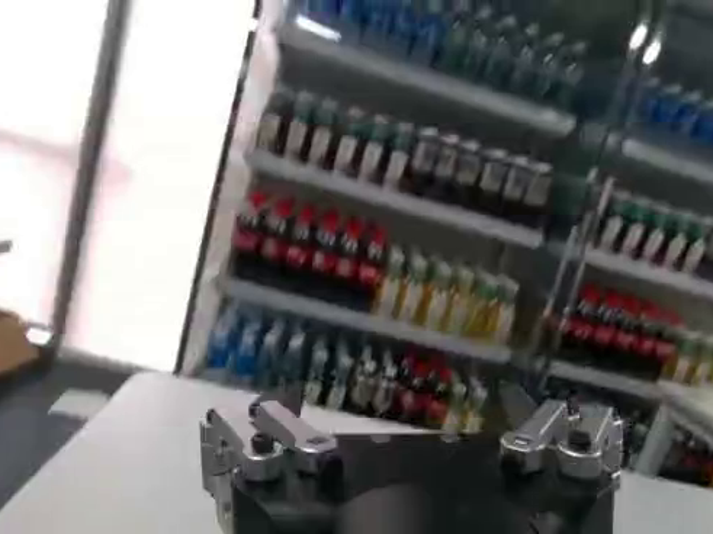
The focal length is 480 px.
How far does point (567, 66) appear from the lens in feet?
4.505

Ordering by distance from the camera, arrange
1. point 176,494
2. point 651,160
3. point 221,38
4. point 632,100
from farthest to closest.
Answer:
point 221,38
point 651,160
point 632,100
point 176,494

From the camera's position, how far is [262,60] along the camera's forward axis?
129.6 centimetres

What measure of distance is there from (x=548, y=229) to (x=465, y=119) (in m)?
0.466

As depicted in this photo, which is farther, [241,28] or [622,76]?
[241,28]

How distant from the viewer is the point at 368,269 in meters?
1.374

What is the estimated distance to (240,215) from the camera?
136.7cm

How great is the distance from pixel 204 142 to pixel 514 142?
46.06 inches

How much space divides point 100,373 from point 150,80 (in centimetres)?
118.8

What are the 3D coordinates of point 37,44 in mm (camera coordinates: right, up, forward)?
(-1178, 822, 1821)

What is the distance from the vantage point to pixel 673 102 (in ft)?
4.653

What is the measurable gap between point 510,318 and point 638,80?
0.727 meters

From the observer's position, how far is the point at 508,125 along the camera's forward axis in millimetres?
1556

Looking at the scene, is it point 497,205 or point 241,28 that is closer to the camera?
point 497,205

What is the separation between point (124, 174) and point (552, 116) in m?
1.571

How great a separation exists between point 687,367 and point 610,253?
1.478ft

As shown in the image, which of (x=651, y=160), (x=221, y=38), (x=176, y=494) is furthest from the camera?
(x=221, y=38)

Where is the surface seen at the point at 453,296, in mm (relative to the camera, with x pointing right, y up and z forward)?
(287, -88, 1397)

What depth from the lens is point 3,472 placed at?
55.40 inches

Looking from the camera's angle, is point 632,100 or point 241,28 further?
point 241,28

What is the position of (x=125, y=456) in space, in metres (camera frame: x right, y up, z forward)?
(-0.204, -0.168, 0.429)

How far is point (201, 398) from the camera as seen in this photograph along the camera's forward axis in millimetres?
559

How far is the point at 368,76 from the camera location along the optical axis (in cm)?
140.2
